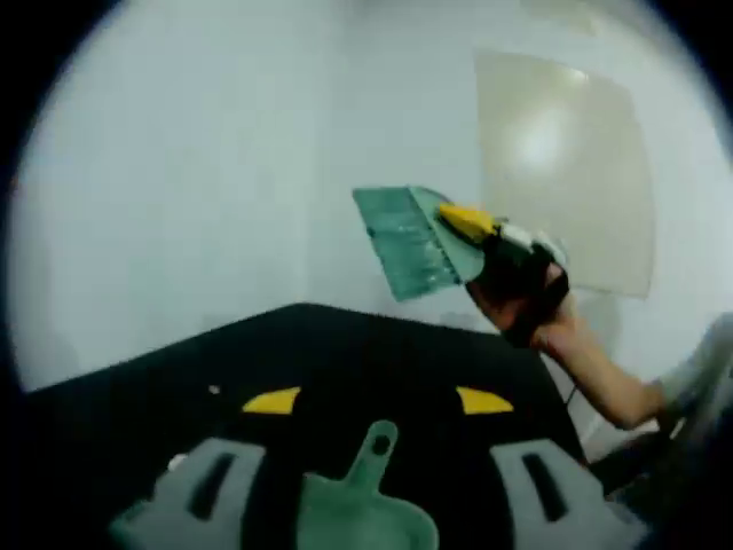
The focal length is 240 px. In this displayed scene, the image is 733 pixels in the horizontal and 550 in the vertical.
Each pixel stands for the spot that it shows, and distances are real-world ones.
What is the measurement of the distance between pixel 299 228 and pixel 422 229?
23.71 inches

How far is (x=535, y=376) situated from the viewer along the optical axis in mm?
333

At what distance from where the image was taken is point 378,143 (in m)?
0.607

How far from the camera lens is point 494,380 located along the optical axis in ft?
1.095

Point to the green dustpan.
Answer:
(364, 510)

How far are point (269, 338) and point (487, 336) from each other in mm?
489

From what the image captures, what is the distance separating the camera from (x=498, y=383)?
0.326 metres

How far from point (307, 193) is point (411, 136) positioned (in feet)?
1.175

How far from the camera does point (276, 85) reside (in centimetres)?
48.1

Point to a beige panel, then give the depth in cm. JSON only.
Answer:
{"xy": [567, 160], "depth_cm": 43.7}

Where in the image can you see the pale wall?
(172, 172)

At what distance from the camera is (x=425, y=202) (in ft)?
0.702

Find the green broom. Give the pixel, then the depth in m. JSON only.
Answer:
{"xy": [415, 241], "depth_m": 0.195}

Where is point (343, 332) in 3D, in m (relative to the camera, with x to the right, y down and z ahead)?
(-0.078, 0.119, 0.521)

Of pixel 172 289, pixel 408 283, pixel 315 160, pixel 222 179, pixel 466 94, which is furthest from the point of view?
pixel 315 160

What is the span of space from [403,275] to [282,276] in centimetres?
58.9

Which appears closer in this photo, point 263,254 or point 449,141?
point 449,141

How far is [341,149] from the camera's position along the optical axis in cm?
64.4

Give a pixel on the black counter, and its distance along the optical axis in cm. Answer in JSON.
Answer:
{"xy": [344, 355], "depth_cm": 41.7}

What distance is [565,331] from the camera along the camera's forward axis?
173 mm

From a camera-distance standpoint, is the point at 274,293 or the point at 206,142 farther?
the point at 274,293

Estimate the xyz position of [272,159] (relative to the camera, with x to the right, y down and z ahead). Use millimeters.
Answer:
(-294, -329, 561)
